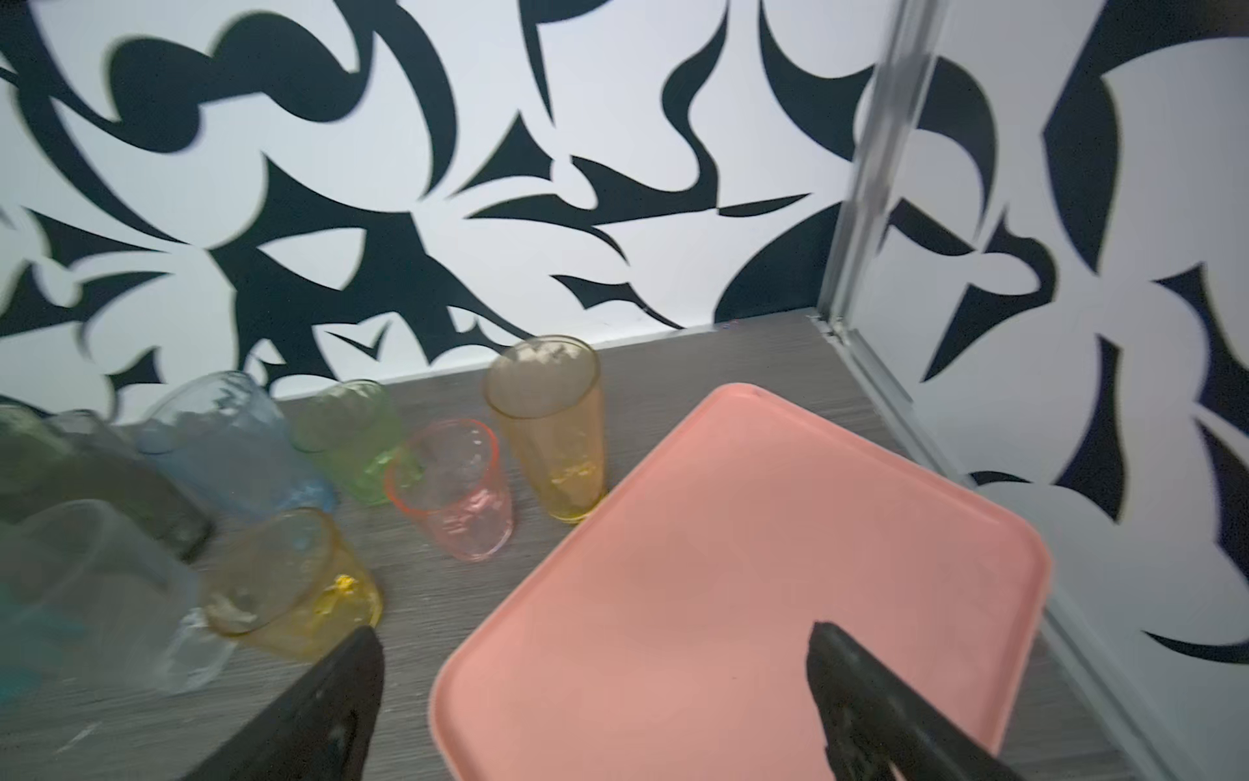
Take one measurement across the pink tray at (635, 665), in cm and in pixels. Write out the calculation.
Physical size ≈ 36.9 cm
Edge pixels: (523, 582), (1047, 582)
Size in the image = 1047 - 523 = 524 px
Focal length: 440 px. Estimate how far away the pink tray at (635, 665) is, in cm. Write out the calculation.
Depth = focal length × physical size / size in the image = 440 × 36.9 / 524 = 31.0 cm
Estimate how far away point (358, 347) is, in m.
0.565
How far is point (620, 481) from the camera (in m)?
0.409
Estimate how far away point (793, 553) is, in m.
0.341
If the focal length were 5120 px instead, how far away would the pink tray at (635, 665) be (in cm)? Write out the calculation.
Depth = focal length × physical size / size in the image = 5120 × 36.9 / 524 = 360.5 cm
